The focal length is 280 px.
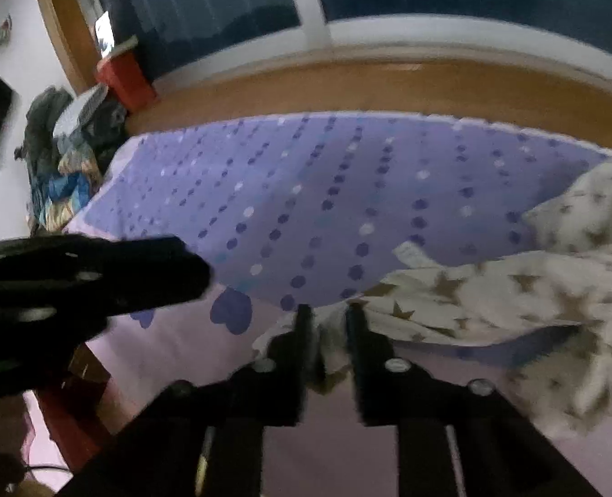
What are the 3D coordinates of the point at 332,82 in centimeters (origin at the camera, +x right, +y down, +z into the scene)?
(3.3, -22.3, 32.8)

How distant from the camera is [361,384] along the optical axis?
7.6 cm

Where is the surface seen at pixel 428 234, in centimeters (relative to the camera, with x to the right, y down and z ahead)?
(9.8, -1.1, 21.0)

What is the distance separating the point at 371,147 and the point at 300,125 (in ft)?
0.43

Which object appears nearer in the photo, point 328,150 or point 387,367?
point 387,367

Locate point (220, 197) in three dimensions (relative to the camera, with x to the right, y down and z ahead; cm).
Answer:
(-10.8, -6.3, 33.5)

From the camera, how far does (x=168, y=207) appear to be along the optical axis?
0.37 metres

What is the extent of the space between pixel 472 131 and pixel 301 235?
0.23 meters

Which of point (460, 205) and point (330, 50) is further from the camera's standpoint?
point (330, 50)

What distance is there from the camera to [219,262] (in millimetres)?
262

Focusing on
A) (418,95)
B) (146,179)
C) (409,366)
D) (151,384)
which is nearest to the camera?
(409,366)

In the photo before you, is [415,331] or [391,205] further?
[391,205]

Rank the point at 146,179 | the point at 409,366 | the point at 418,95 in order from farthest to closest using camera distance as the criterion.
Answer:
the point at 146,179 > the point at 418,95 > the point at 409,366

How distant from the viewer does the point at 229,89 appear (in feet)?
1.41

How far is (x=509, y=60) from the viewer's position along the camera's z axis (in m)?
0.23

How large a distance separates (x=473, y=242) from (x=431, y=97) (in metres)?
0.19

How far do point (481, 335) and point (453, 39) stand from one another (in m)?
0.38

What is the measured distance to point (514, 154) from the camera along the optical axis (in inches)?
8.71

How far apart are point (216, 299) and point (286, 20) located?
18.96 inches

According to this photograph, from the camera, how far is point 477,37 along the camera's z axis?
0.24m

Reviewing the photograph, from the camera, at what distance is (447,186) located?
0.753 ft

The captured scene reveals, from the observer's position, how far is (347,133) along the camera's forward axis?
32.8 centimetres

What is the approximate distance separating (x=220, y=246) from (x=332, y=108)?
24.5 centimetres
